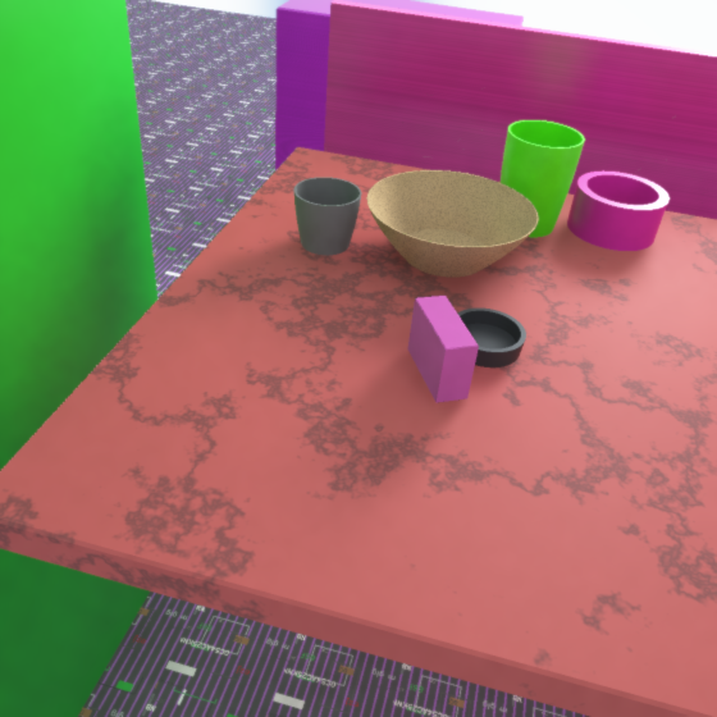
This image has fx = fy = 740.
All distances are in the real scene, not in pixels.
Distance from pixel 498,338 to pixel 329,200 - 24 centimetres
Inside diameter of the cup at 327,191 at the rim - 6 centimetres
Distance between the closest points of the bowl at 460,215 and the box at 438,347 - 8 centimetres
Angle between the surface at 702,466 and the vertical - 90 deg
